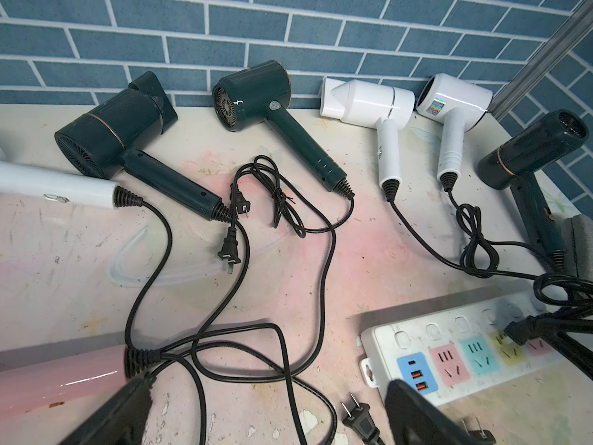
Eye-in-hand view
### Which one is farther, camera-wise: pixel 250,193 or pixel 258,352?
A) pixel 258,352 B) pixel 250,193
B) pixel 250,193

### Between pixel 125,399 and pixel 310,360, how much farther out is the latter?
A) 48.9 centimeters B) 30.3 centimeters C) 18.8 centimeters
C) 18.8 centimeters

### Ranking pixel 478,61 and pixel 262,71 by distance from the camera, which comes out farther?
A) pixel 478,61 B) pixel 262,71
A) pixel 478,61

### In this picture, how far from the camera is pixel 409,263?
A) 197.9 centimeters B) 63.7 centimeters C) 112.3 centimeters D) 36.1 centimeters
D) 36.1 centimeters

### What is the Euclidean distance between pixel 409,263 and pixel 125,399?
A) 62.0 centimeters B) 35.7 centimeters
B) 35.7 centimeters

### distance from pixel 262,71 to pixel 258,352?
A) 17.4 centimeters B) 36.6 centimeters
B) 36.6 centimeters

